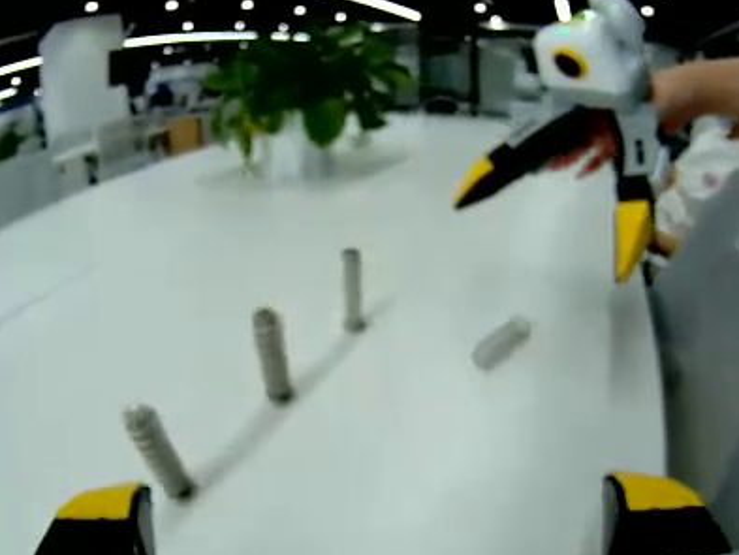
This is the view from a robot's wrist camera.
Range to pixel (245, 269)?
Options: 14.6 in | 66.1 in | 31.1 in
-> 14.6 in
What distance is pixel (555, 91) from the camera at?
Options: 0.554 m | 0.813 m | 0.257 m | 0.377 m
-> 0.257 m
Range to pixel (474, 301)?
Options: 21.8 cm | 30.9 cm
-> 30.9 cm
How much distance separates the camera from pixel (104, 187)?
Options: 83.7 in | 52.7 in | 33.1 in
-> 33.1 in
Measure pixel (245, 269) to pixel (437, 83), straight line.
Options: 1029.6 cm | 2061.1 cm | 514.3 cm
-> 514.3 cm
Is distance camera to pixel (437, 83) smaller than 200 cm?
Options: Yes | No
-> No
